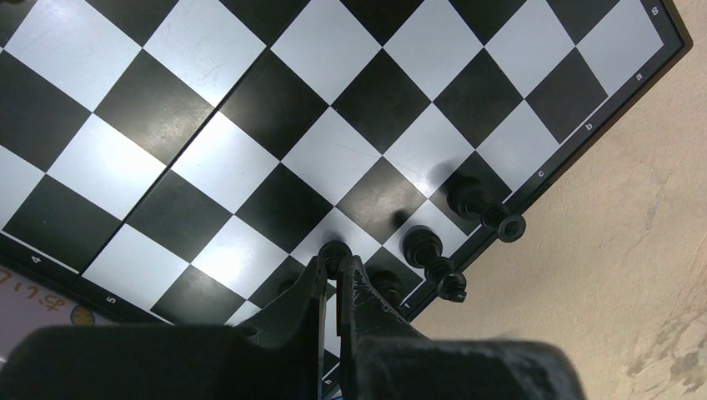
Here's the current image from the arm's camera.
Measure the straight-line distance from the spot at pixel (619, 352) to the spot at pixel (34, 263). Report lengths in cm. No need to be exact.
Around 35 centimeters.
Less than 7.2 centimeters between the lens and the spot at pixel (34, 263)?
no
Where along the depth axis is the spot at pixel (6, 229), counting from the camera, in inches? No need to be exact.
Roughly 6 inches.
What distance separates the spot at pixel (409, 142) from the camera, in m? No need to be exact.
The spot at pixel (409, 142) sits about 0.16 meters away.
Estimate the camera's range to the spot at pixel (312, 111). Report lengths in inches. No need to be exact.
I'd say 6 inches.
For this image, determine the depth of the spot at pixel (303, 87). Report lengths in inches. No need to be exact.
6 inches, roughly.
